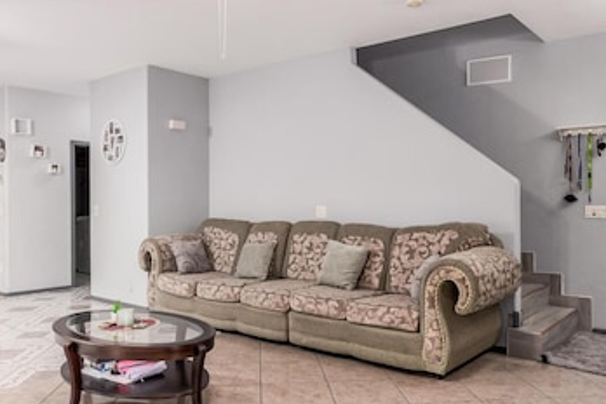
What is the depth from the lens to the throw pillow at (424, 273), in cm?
365.0
